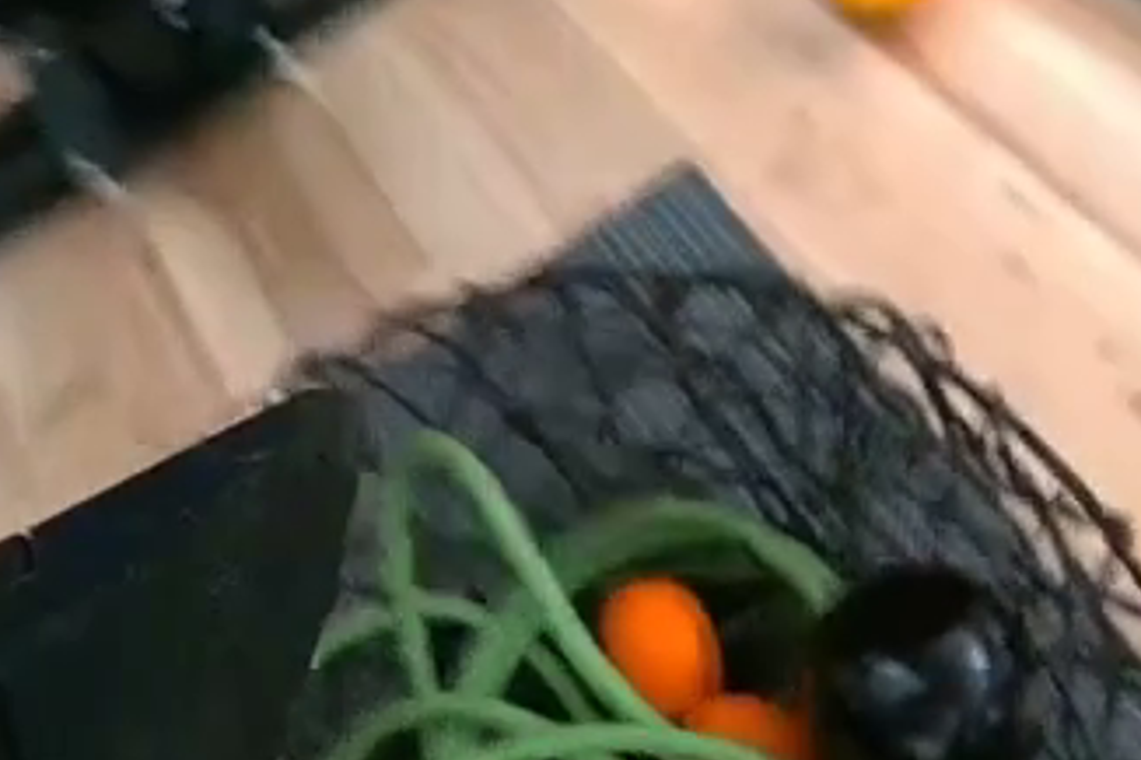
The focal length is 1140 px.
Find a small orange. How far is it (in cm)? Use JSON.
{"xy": [659, 632], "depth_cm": 33.0}
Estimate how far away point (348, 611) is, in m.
0.371
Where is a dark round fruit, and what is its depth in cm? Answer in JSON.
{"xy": [922, 656], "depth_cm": 28.1}
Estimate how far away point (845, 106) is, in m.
0.485
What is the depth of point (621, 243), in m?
0.472
